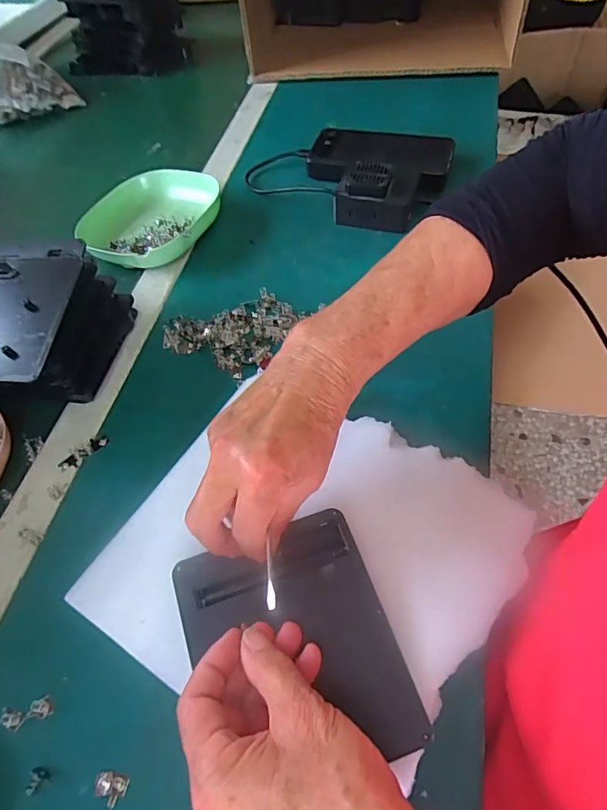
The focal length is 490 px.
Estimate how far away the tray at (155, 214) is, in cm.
52.6
